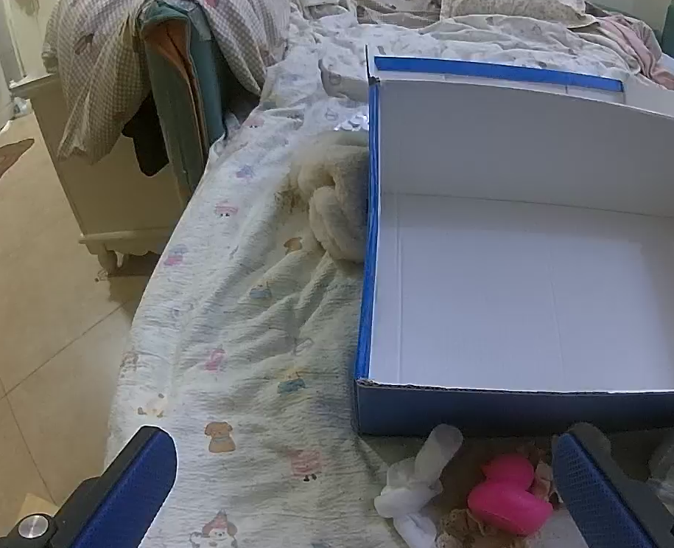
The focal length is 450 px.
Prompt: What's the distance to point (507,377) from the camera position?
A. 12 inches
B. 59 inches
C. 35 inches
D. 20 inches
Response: A

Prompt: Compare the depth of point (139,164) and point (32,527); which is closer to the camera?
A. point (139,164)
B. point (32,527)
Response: B

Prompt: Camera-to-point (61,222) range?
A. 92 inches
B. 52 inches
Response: B

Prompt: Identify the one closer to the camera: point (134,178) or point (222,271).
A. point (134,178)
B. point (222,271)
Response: B

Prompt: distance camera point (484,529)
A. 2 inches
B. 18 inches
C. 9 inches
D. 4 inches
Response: C

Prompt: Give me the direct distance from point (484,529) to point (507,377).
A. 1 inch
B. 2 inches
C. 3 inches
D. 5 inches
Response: D

